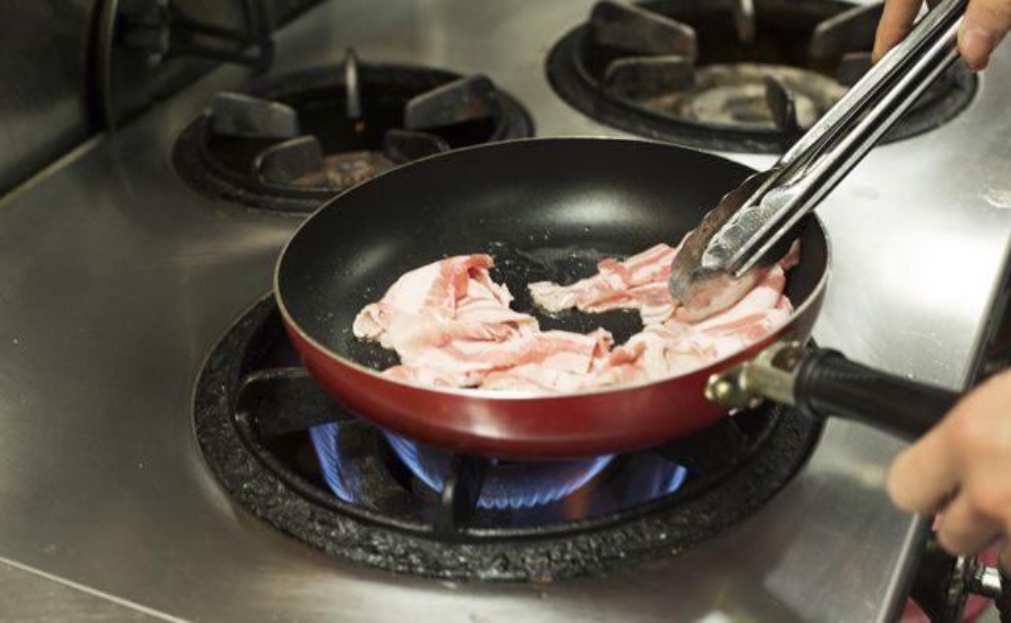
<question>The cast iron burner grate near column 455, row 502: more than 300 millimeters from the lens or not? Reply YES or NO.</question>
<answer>YES</answer>
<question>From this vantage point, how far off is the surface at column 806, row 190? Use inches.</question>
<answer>approx. 30.9 inches</answer>
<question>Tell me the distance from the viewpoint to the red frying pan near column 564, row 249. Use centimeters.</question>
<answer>approx. 91.6 centimeters</answer>
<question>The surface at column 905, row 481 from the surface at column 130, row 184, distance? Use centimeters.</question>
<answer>approx. 56.0 centimeters</answer>
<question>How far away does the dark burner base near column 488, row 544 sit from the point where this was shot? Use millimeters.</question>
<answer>approx. 715 millimeters</answer>
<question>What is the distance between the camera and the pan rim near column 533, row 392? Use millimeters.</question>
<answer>approx. 700 millimeters</answer>
